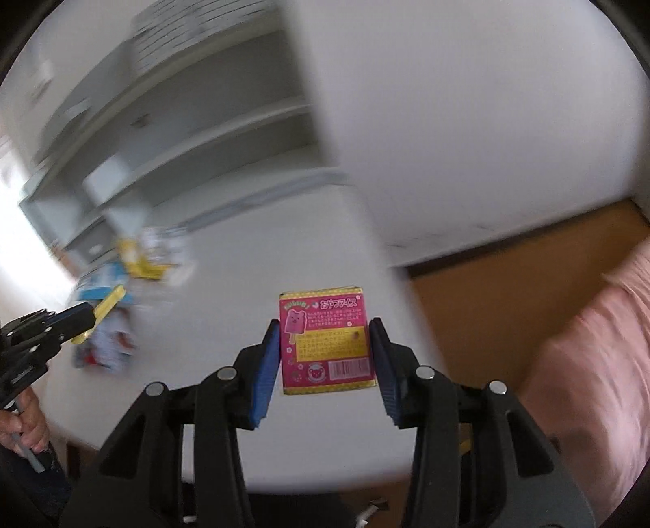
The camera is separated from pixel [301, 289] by 0.26 m.
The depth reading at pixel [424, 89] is 0.47 m.
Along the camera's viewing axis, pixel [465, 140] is 0.58 m out.
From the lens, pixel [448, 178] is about 0.68 m away.
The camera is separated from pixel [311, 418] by 0.17 m.
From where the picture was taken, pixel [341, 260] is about 0.27 m away.
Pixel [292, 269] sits 0.28 m from the camera.
